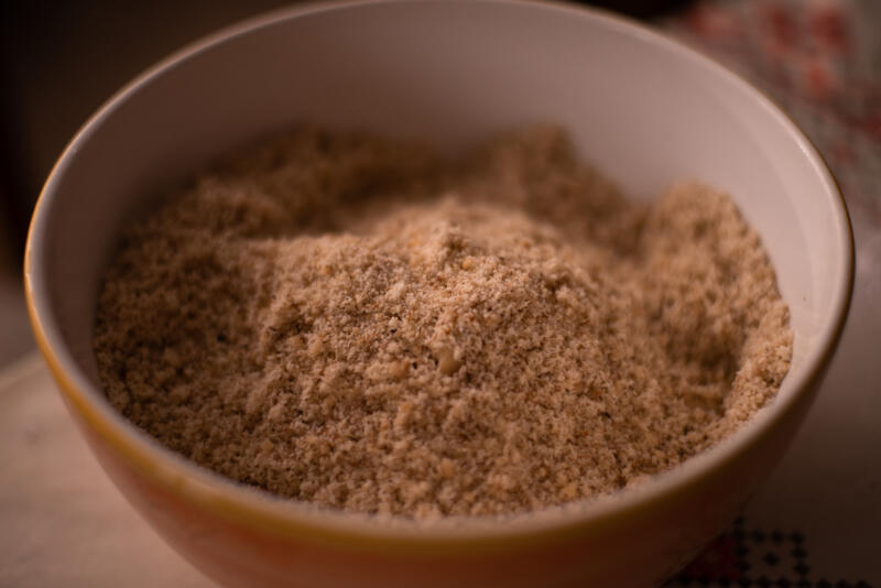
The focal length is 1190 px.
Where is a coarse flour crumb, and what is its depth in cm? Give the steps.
Location: (436, 324)
Edges: (100, 318), (789, 329)
Size in pixels = sqrt((789 - 100)^2 + (329 - 318)^2) = 689 px
Real size: about 17.0 cm
Distance from the camera = focal length * real size / size in pixels = 1190 * 17.0 / 689 = 29.4 cm
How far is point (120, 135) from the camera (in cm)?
31.6
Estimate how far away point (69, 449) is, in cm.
31.8
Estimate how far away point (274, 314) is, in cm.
29.3
